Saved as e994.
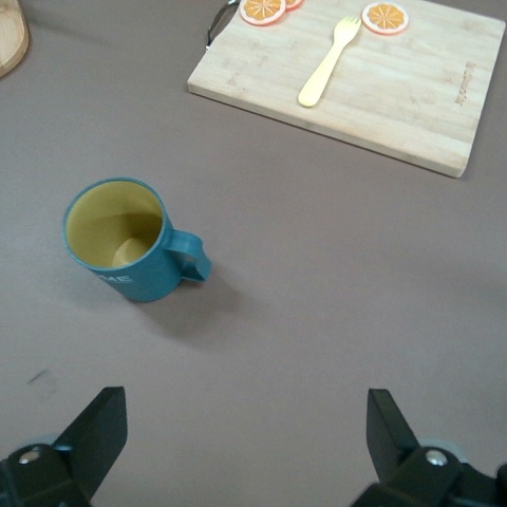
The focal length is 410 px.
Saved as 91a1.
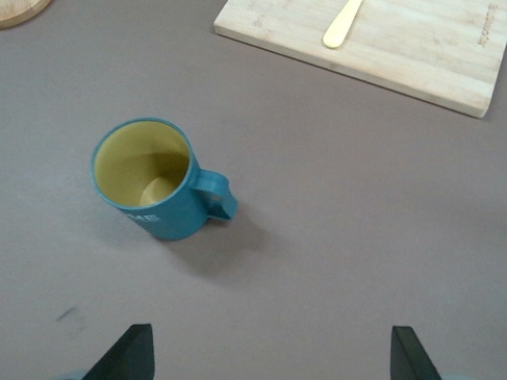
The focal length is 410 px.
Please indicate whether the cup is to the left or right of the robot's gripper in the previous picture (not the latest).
left

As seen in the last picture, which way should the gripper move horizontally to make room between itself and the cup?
right

